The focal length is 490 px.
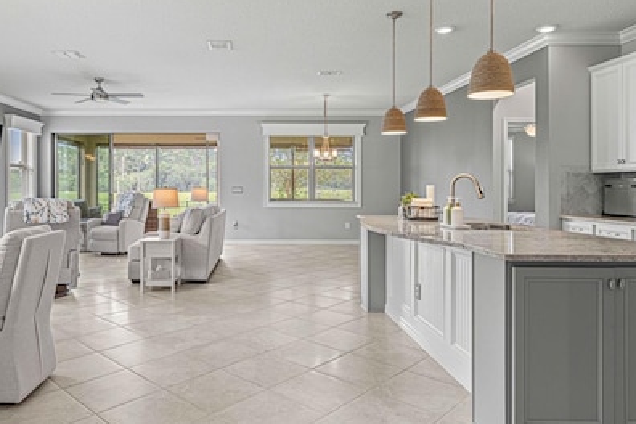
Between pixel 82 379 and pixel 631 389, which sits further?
pixel 82 379

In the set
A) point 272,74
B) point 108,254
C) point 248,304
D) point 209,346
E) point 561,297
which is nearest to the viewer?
point 561,297

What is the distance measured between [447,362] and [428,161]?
18.5 feet

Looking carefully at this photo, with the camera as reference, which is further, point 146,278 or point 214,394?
point 146,278

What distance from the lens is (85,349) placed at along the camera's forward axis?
3364 millimetres

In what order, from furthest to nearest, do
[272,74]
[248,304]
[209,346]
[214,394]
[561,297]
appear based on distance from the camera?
1. [272,74]
2. [248,304]
3. [209,346]
4. [214,394]
5. [561,297]

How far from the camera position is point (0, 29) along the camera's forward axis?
413cm

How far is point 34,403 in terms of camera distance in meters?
2.50

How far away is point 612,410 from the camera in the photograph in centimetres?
236

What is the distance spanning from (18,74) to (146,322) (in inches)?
161

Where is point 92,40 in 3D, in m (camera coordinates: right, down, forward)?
(-2.27, -1.72, 4.60)

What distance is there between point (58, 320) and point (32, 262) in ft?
6.11

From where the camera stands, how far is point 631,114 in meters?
4.67

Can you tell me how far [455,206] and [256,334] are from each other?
178cm

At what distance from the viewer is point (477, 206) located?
7.11 m

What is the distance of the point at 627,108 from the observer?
4732mm

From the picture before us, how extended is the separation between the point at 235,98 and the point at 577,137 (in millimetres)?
5004

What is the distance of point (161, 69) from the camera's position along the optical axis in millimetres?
5917

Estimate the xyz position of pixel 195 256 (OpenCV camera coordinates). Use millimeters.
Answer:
(-1469, 518, 5722)

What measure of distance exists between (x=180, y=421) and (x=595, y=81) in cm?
483

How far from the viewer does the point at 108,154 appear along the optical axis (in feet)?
35.1

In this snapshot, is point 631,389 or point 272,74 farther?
point 272,74

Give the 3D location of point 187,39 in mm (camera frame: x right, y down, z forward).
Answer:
(-1308, -1719, 4674)
